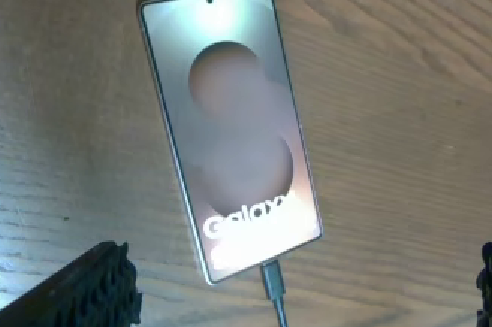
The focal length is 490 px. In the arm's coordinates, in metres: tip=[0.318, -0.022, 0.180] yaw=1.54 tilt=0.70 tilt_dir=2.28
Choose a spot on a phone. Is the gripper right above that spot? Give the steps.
Phone: at (211, 30)
Going straight down, the gripper lands at: (123, 160)
Offset right in the picture ≈ 0.044 m
Offset up in the picture ≈ 0.070 m
Picture right, in the arm's axes = (cos(yaw), sin(yaw)) = (cos(1.54), sin(1.54)) = (0.031, 1.000)
Picture up, in the arm's axes = (-sin(yaw), cos(yaw)) = (-1.000, 0.031)
Move = offset right × picture right + offset up × picture up = 0.044 × (0.031, 1.000) + 0.070 × (-1.000, 0.031) = (-0.069, 0.046) m
Target = tip + move = (0.318, -0.022) + (-0.069, 0.046) = (0.249, 0.024) m
Length of the move = √((-0.069)² + 0.046²) = 0.083 m
Lined up (within 0.02 m)? 0.083 ≥ 0.02, so no
